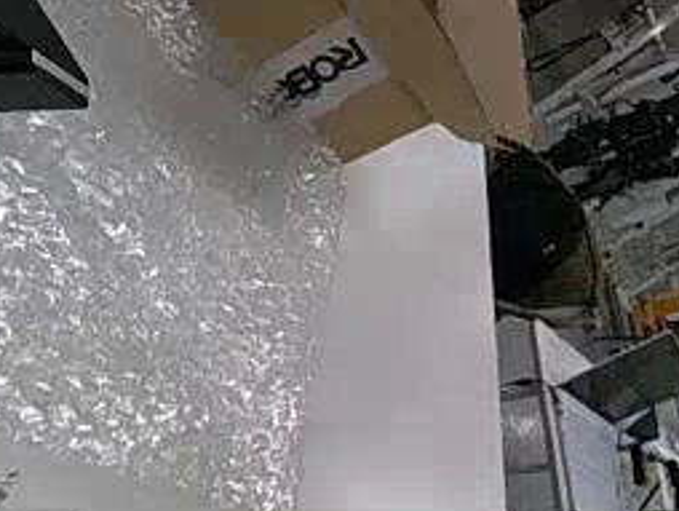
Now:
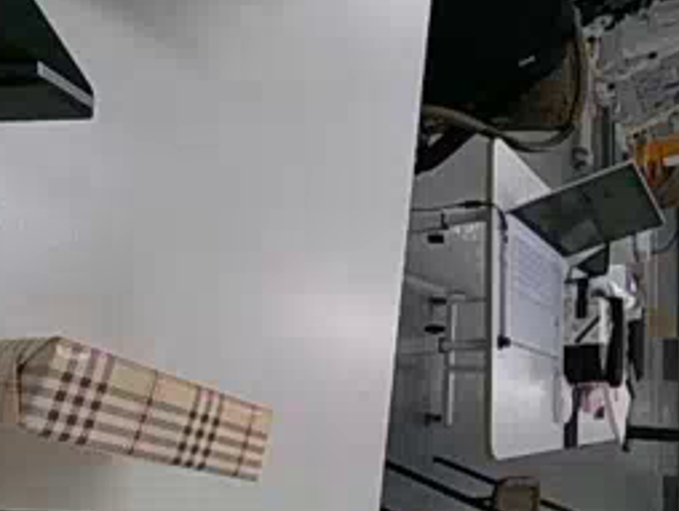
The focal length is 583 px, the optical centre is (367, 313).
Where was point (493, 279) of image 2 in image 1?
[555, 454]
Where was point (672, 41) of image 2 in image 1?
[655, 212]
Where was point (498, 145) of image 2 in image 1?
[539, 327]
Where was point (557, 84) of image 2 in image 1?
[575, 265]
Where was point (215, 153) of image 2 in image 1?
[363, 373]
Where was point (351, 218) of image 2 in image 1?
[459, 414]
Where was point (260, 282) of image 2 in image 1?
[403, 484]
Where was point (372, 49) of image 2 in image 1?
[456, 267]
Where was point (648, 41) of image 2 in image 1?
[631, 213]
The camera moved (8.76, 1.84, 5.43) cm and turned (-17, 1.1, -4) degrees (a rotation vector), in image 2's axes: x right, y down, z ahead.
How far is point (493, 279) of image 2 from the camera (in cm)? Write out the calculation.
In image 1: (555, 454)
Lens distortion: small
With the camera's turn undone = (555, 454) rotated by (17, -1.1, 4) degrees = (533, 290)
Shift in x = 533 - 493 = 40 px
Pixels from centre = 533 - 367 = 166 px
Depth = (focal length · move right - pixels from centre · move ahead) / shift = (583 · 8.76 - 166 · 5.43) / 40 = (5107.08 - 901.38) / 40 = 4205.7 / 40 = 105.1 cm
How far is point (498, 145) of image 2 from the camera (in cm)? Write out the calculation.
In image 1: (539, 327)
Lens distortion: small
With the camera's turn undone = (539, 327) rotated by (17, -1.1, 4) degrees = (537, 163)
Shift in x = 537 - 498 = 39 px
Pixels from centre = 537 - 367 = 170 px
Depth = (focal length · move right - pixels from centre · move ahead) / shift = (583 · 8.76 - 170 · 5.43) / 39 = (5107.08 - 923.1) / 39 = 4183.98 / 39 = 107.3 cm
